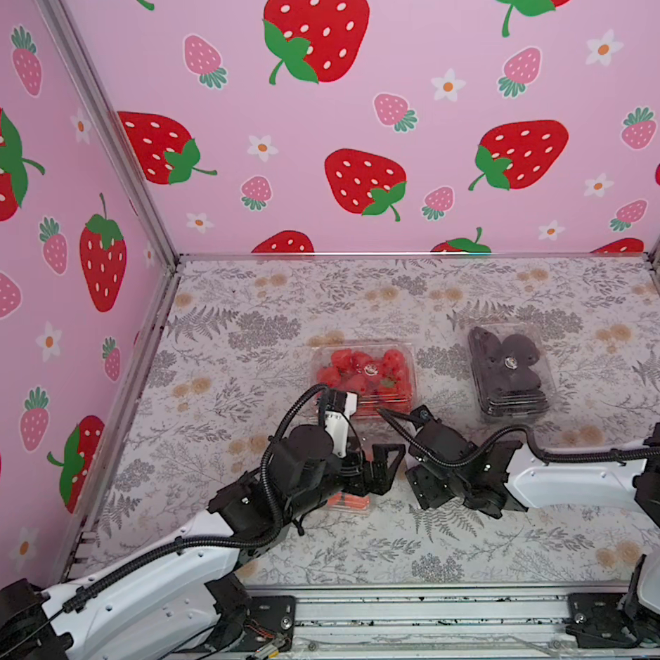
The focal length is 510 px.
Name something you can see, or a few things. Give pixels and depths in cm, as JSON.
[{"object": "clear box of dark berries", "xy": [512, 380], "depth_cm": 95.6}]
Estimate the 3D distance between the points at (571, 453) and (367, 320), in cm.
61.4
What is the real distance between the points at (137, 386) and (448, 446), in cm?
69.4
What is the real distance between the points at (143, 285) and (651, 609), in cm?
116.4
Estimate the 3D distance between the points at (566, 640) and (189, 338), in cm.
87.1
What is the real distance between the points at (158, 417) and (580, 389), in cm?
82.0
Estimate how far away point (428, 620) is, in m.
0.769
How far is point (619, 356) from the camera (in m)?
1.063
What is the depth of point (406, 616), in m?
0.773
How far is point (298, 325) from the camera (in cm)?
111.2
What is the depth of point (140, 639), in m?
0.543
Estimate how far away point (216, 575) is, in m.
0.558
